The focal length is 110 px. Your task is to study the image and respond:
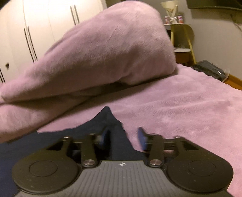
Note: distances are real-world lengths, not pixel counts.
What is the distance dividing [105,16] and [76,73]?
143 mm

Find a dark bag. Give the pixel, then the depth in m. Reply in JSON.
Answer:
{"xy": [210, 69], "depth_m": 1.018}

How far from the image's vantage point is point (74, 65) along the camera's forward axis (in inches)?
7.47

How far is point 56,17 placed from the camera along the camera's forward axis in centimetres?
104.4

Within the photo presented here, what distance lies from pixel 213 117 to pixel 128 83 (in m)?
0.19

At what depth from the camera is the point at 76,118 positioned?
0.23 m

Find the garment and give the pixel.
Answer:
(106,119)

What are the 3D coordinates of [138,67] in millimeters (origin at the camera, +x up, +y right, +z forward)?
(73, 32, 222)

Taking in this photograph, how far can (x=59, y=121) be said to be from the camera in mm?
233

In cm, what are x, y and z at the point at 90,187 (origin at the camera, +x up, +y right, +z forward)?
(-3.8, -1.5, 3.8)

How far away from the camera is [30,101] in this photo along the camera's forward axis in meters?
0.21

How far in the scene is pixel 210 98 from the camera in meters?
0.17

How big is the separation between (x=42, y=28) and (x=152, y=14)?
1701mm

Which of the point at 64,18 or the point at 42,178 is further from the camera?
the point at 64,18

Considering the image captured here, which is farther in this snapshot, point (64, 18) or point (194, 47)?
point (194, 47)

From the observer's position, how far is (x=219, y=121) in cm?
12.2

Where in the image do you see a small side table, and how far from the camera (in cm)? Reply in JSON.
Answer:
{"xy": [182, 50], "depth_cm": 130.0}

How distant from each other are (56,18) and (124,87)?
1.70 meters

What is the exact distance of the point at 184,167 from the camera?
0.05m

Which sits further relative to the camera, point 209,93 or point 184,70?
point 184,70

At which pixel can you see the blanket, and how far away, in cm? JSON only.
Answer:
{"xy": [106, 50], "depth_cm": 18.8}
